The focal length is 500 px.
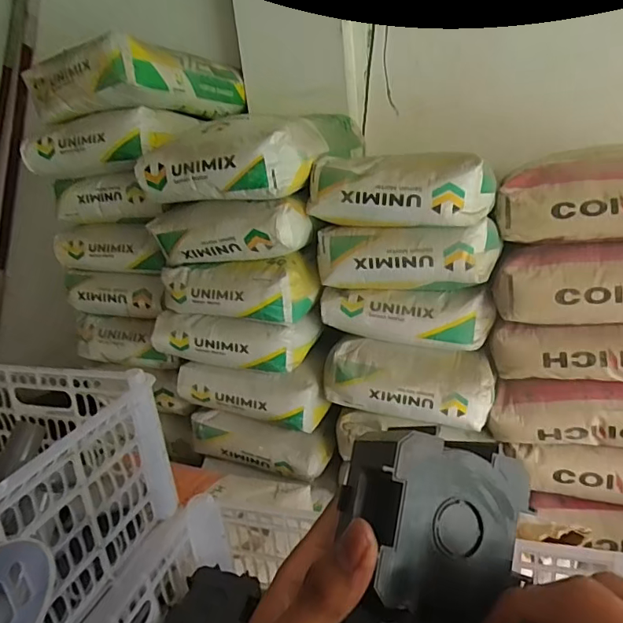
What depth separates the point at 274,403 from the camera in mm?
1102

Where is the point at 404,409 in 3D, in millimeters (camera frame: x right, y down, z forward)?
(191, 200, 1017)

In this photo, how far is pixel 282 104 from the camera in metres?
1.514

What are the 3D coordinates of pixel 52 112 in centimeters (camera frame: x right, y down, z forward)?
(-64.5, -49.4, 123.6)

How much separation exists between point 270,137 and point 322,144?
183 mm

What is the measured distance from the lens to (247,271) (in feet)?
3.484

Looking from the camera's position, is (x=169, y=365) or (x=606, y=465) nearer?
(x=606, y=465)

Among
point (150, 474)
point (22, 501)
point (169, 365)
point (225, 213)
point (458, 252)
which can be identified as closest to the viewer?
point (22, 501)

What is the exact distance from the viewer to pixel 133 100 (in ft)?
3.894

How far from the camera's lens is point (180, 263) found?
111.6 cm

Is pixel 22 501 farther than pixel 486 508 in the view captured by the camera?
Yes

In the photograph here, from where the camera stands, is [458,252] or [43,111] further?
[43,111]

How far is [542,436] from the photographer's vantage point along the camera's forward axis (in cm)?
95.8

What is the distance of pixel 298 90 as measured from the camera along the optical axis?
4.929ft

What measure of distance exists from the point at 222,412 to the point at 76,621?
806 millimetres

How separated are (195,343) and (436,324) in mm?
527

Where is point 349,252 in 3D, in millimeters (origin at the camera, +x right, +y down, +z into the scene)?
(77, -118, 1003)

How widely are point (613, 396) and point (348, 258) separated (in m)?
0.552

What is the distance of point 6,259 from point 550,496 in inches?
92.79

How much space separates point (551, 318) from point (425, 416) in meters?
0.305

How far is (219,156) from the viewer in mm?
969

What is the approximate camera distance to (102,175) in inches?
49.51

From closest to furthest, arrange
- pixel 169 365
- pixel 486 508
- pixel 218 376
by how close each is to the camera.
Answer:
pixel 486 508
pixel 218 376
pixel 169 365
